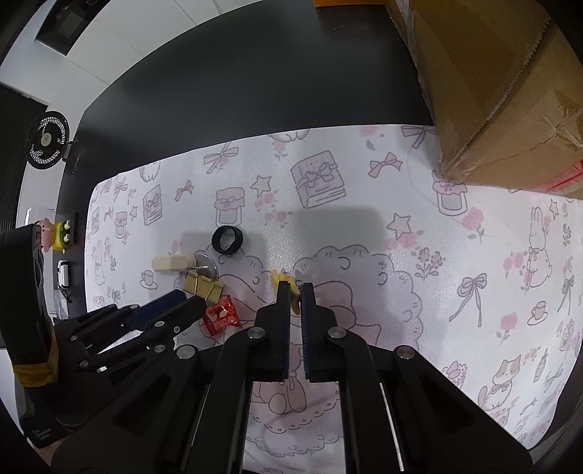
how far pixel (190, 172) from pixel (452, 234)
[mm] Just about 227 millimetres.
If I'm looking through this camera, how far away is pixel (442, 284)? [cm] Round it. Its depth is about 13 centimetres.
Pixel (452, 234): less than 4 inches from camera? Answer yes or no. no
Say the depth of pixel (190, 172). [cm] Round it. Approximately 19 centimetres.
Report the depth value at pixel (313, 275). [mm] 156 millimetres, roughly.
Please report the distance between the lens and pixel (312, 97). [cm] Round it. About 16 centimetres from the camera.
